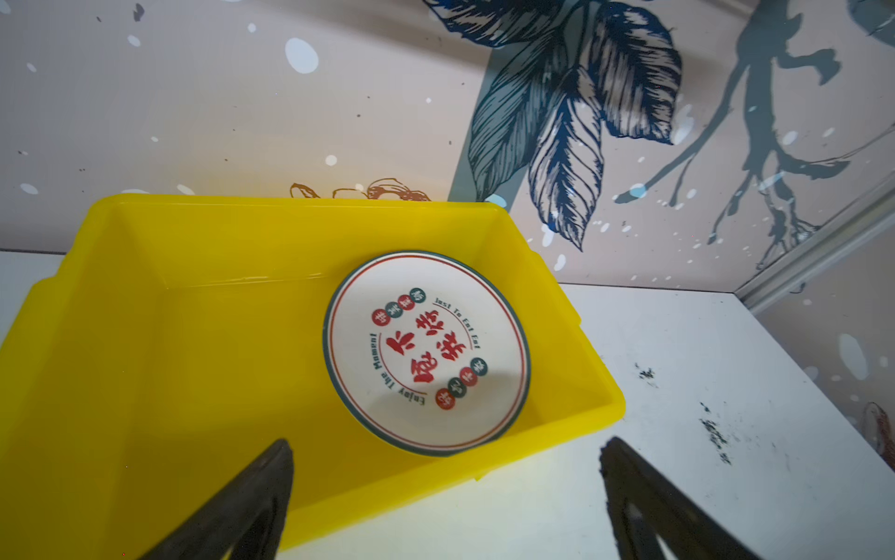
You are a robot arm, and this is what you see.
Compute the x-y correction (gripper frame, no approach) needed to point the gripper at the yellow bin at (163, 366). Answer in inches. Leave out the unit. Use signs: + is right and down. (-9.0, 3.6)
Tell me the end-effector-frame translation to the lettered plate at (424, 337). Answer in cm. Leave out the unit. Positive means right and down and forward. (-1.8, 10.6, 19.3)
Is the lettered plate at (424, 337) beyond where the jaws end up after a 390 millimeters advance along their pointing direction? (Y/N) N
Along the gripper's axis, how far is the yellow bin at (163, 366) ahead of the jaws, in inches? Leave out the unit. 5.5
